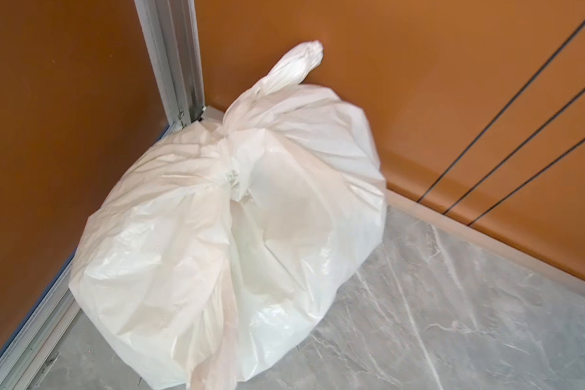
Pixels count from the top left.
The span of the white plastic bag from edge to edge is 10.4 in.
